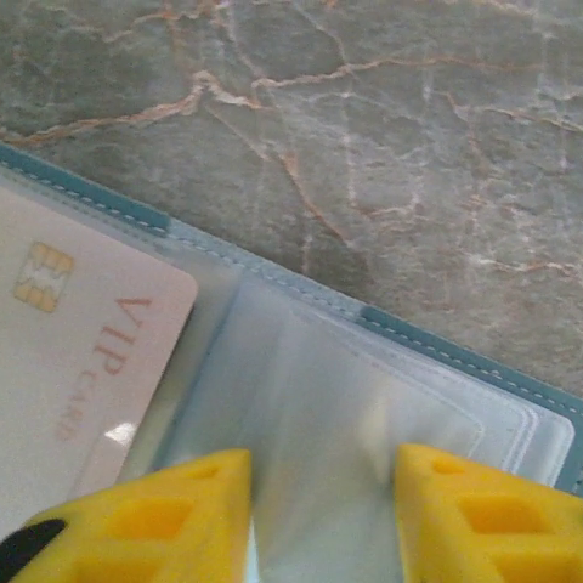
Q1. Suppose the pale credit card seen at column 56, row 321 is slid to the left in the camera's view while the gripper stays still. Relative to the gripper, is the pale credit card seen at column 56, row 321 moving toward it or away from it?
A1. away from it

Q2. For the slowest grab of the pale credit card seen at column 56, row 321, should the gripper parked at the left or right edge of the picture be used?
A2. right

